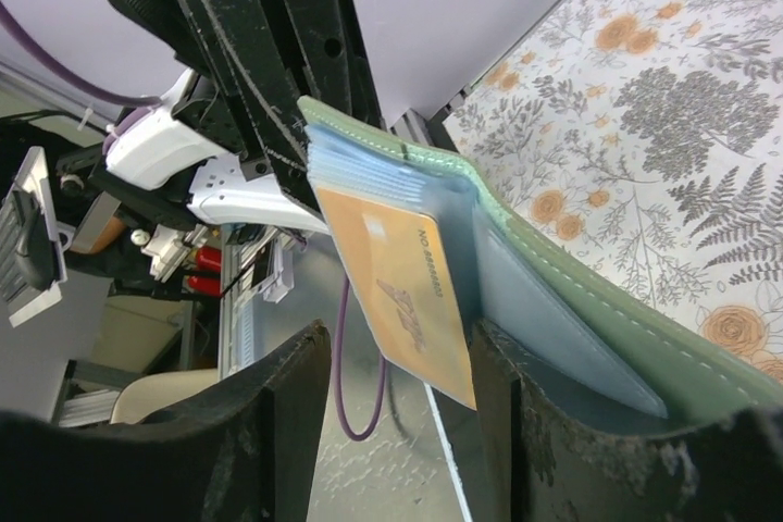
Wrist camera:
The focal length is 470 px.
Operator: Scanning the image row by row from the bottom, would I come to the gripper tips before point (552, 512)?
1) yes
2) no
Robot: 2
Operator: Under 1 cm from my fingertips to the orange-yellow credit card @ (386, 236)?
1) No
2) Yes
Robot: 1
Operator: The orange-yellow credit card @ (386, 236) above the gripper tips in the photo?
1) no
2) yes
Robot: 2
